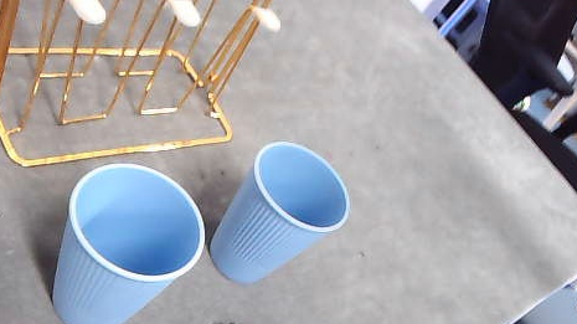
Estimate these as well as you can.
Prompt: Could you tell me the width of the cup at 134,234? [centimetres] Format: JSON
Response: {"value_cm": 10.8}

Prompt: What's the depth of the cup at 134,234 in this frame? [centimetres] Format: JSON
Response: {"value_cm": 39.7}

